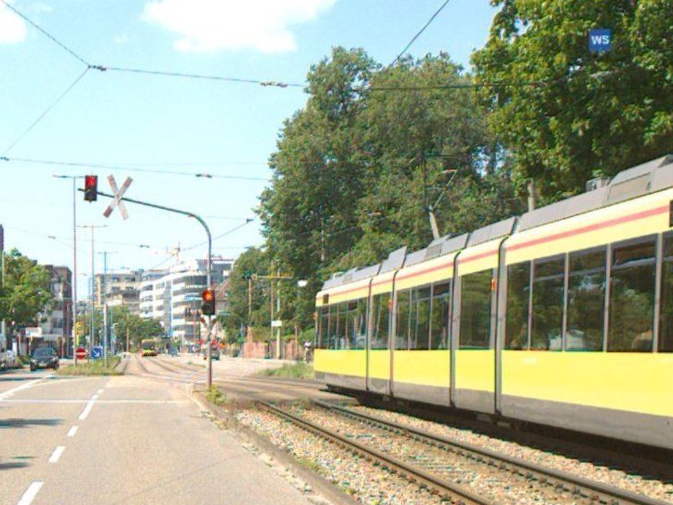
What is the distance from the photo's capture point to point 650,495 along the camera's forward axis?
15861mm

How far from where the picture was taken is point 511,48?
4387 centimetres

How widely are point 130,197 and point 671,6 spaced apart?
17.3m

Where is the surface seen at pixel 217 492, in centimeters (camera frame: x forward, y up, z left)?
(1570, -240, 125)

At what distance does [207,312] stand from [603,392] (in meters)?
27.3

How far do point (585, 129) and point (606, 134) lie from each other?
65 cm

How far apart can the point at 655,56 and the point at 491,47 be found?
4.09m

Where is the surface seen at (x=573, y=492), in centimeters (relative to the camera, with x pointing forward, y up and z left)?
(1632, -244, -251)

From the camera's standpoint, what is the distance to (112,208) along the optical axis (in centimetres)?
4542

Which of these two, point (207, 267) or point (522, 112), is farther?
point (207, 267)

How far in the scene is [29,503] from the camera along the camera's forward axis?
14243 mm

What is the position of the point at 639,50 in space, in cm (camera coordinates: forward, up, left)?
(3609, 442, -691)

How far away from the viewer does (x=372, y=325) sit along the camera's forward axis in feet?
123

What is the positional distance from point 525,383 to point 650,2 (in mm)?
15107

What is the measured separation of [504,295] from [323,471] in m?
7.13

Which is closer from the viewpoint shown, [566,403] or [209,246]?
[566,403]

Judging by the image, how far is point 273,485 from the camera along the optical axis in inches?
647

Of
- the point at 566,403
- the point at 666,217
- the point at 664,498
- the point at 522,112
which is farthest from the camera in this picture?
the point at 522,112

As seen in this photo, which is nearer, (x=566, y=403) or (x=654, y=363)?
(x=654, y=363)

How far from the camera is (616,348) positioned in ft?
60.5

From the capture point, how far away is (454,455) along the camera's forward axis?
2194 centimetres

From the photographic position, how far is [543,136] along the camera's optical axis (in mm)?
39101

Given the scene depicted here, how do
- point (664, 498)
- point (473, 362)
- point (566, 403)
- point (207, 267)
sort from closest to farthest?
point (664, 498) → point (566, 403) → point (473, 362) → point (207, 267)
